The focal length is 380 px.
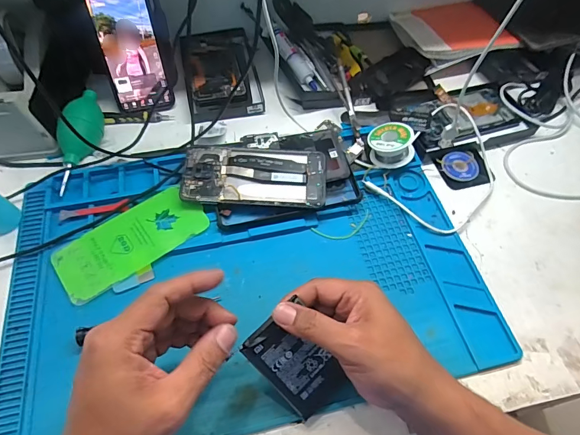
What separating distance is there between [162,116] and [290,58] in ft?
0.64

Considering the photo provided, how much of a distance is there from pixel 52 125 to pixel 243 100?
0.24 meters

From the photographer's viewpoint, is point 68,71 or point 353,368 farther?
point 68,71

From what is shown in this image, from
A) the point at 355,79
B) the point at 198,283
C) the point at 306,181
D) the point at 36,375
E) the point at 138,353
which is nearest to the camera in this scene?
the point at 138,353

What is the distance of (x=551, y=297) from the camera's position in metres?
0.41

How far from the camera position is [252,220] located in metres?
0.43

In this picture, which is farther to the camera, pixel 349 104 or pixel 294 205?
pixel 349 104

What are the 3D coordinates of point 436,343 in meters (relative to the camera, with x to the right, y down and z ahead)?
(0.143, 0.123, 0.375)

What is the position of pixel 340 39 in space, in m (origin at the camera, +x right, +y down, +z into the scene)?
(0.081, -0.282, 0.609)

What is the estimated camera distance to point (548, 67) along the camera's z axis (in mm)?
599

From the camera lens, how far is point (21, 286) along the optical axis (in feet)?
1.27

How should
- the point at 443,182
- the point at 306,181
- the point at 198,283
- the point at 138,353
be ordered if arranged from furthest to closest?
the point at 443,182 → the point at 306,181 → the point at 198,283 → the point at 138,353

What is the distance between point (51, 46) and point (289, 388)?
1.650 ft

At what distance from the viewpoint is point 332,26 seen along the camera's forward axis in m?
0.64

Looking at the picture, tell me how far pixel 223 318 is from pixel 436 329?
0.21m

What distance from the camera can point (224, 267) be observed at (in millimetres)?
409

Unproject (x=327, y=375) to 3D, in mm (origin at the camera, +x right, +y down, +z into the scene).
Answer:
(32, 137, 334)

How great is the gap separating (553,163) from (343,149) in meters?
0.29

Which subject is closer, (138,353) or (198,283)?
(138,353)

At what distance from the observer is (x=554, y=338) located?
387 mm

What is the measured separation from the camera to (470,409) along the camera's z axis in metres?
0.28

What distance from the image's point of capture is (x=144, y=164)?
0.47 meters

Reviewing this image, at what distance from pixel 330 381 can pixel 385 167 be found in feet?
0.86
